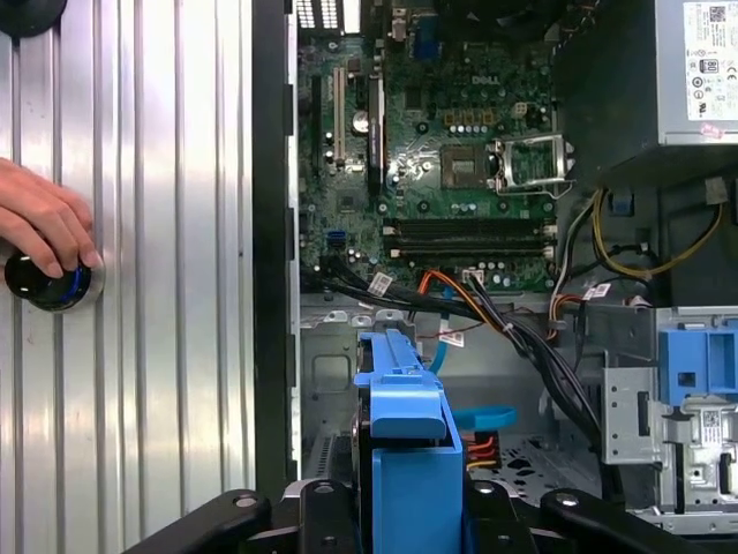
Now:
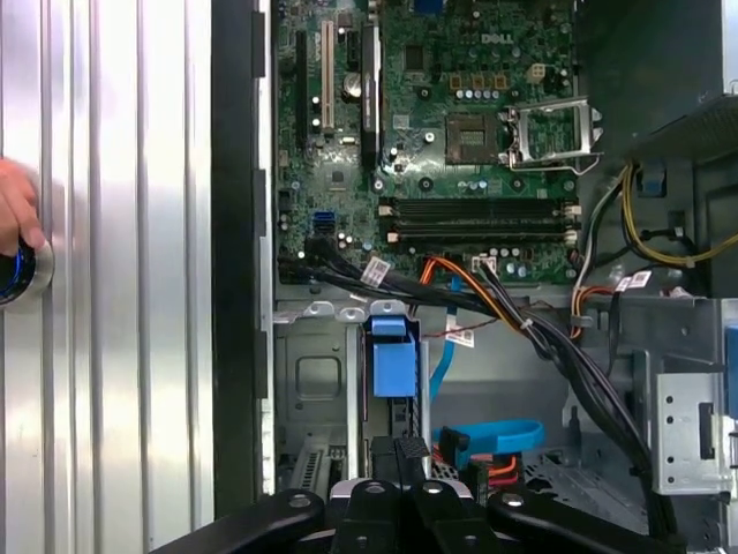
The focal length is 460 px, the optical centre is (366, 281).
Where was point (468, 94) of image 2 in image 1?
[460, 128]
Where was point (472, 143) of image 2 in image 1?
[464, 171]
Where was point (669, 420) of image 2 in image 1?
[613, 405]
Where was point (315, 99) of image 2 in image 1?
[328, 134]
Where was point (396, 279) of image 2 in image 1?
[397, 290]
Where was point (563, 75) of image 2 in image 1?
[542, 112]
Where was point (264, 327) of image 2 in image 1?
[293, 331]
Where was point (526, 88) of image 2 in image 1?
[510, 122]
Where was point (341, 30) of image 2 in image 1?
[351, 75]
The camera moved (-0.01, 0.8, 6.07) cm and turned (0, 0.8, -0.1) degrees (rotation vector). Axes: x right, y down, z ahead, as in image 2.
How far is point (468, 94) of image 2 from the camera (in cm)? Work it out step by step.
In image 1: (460, 128)
Lens distortion: small
Without the rotation = (460, 128) rotated by (0, -0.8, 0.1) degrees = (454, 129)
Parallax in y = 129 - 94 = 35 px
Pixels from centre = 129 - 281 = -152 px
Depth = (focal length * move down - pixels from centre * move ahead) / parallax = (460 * 0.8 - (-152) * 6.07) / 35 = (368 - (-922.64)) / 35 = 1290.64 / 35 = 36.9 cm
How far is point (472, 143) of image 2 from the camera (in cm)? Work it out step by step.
In image 1: (464, 171)
Lens distortion: small
Without the rotation = (464, 171) rotated by (0, -0.8, 0.1) degrees = (457, 171)
Parallax in y = 171 - 143 = 28 px
Pixels from centre = 171 - 281 = -110 px
Depth = (focal length * move down - pixels from centre * move ahead) / parallax = (460 * 0.8 - (-110) * 6.07) / 28 = (368 - (-667.7)) / 28 = 1035.7 / 28 = 37.0 cm
